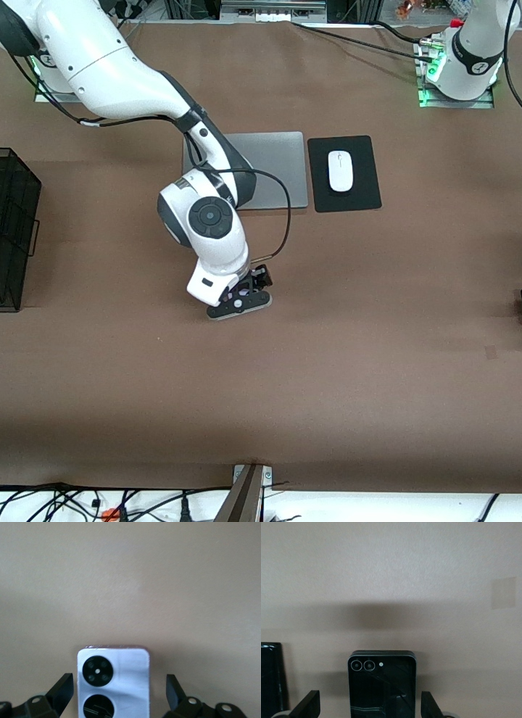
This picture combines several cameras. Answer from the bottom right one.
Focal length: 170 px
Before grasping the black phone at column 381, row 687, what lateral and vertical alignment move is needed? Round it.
right by 1 cm / up by 0 cm

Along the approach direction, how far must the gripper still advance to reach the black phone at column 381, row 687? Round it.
approx. 1 cm

